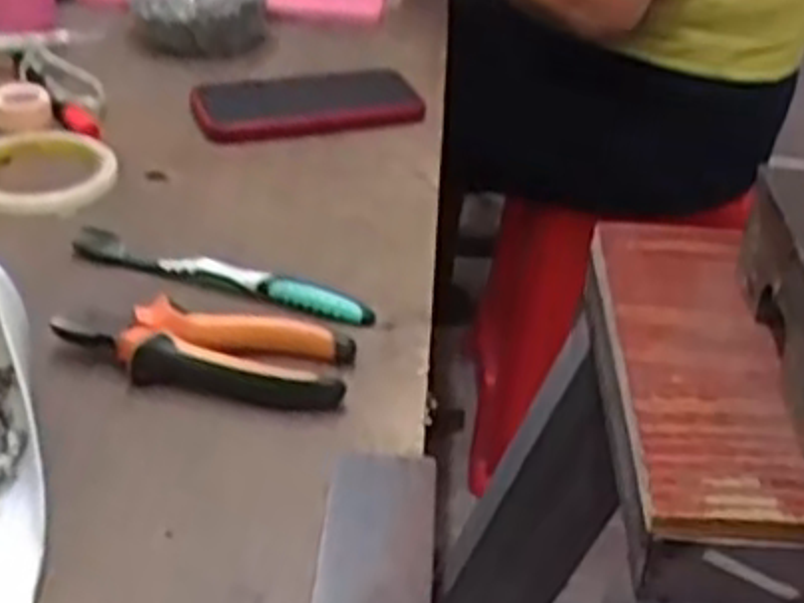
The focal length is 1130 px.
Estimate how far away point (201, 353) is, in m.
0.57
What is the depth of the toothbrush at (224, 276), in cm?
65.1
